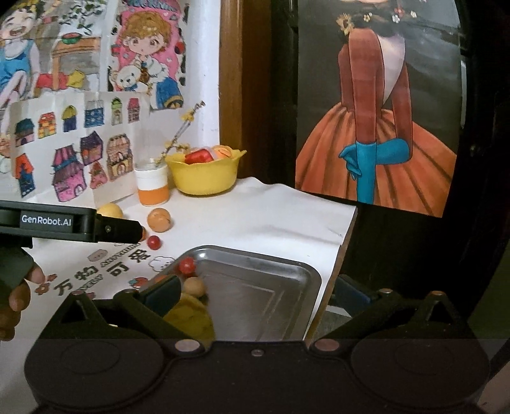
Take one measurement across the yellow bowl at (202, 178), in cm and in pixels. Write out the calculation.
True span ≈ 16.6 cm
Opposite edges: (171, 175), (237, 171)
Span in pixels = √((237 - 171)² + (175 - 171)²) = 66 px
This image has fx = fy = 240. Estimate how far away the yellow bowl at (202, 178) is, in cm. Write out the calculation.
Depth = focal length · true span / span in pixels = 240 · 16.6 / 66 = 60.4 cm
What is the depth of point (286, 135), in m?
0.83
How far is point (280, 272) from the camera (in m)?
0.32
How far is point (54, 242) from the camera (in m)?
0.36
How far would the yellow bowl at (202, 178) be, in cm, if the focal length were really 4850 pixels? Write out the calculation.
Depth = focal length · true span / span in pixels = 4850 · 16.6 / 66 = 1219.8 cm
